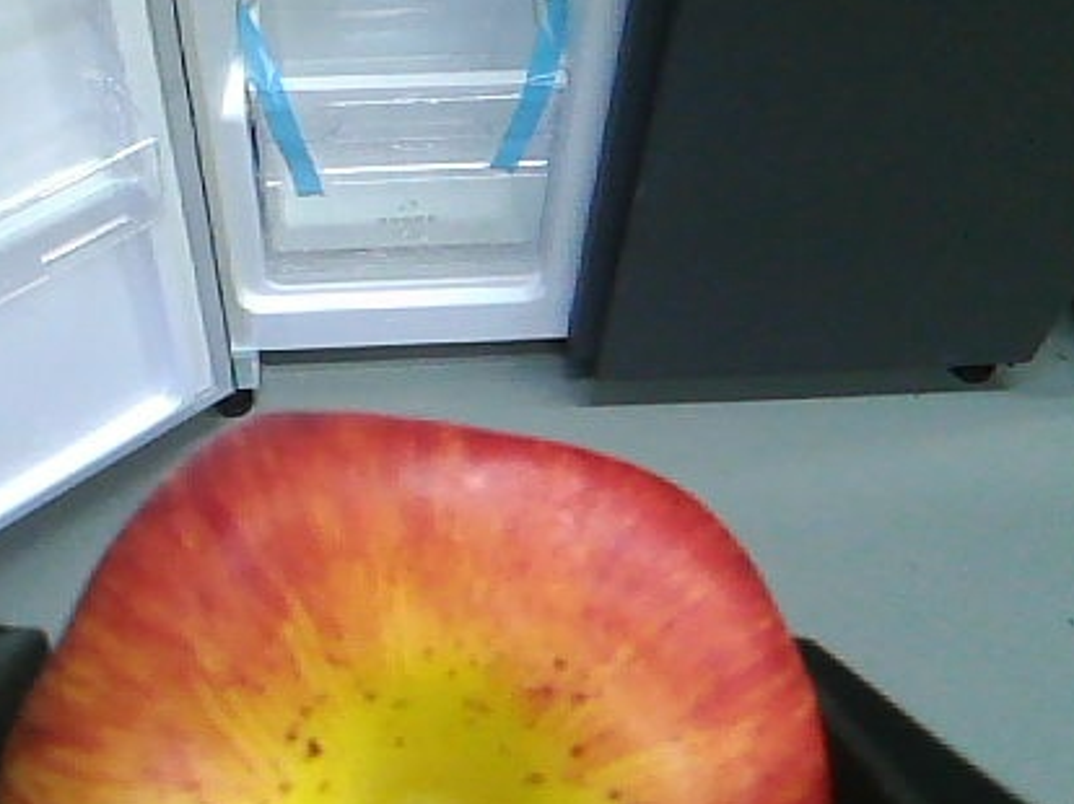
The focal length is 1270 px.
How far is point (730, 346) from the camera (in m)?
1.331
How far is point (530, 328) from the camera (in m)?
1.399
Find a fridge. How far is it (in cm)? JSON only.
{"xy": [19, 128], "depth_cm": 93.5}
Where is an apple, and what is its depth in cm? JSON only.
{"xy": [416, 756], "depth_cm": 9.5}
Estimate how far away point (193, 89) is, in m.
1.032
